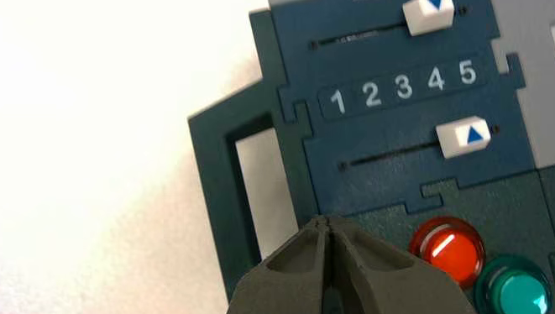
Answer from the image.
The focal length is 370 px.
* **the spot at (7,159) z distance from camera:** 0.25 metres.
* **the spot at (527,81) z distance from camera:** 0.16 metres.
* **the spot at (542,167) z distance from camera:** 0.16 metres.
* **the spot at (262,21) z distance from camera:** 0.17 metres.
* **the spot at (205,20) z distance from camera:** 0.25 metres.
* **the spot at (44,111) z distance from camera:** 0.26 metres.
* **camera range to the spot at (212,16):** 0.25 metres.
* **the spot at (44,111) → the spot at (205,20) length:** 0.12 metres.
